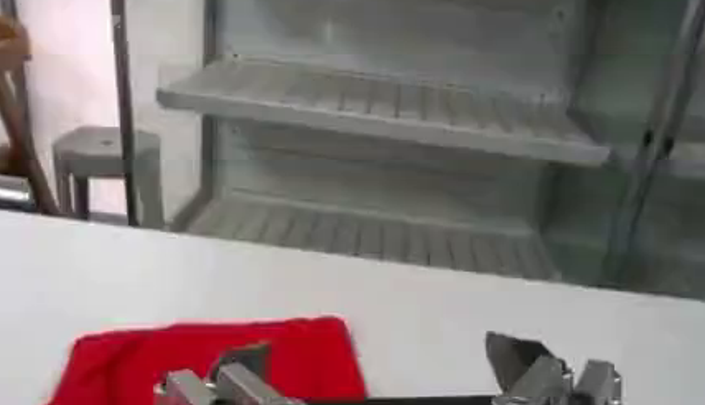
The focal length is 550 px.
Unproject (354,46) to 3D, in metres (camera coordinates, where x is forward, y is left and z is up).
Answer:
(1.375, -0.007, 0.383)

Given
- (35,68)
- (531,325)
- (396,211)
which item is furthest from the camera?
(35,68)

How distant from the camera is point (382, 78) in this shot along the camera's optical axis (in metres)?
1.391

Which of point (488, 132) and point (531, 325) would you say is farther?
point (488, 132)

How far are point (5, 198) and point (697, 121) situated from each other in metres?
2.079

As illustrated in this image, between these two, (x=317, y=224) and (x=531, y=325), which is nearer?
(x=531, y=325)

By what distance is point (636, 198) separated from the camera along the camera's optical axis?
37.84 inches

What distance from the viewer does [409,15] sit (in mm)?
1333

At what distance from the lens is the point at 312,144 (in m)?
1.453

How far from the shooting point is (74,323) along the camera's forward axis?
1.042 feet

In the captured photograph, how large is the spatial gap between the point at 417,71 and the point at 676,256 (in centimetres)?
72.2

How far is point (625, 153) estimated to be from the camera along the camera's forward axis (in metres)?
1.016

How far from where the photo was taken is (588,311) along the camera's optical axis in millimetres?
385

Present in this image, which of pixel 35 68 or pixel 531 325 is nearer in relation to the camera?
pixel 531 325

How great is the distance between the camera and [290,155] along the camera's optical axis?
1.474 metres

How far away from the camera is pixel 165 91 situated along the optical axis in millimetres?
1113

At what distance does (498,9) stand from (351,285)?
1107 mm

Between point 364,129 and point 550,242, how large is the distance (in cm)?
62.2

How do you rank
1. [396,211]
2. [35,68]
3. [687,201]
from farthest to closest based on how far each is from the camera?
[35,68] → [396,211] → [687,201]

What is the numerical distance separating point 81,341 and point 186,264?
10.3 centimetres

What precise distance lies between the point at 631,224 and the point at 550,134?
0.248m

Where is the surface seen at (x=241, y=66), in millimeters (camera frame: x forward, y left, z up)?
(1364, 270, 330)

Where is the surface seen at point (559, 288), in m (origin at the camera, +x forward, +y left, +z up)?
(0.413, -0.160, -0.067)
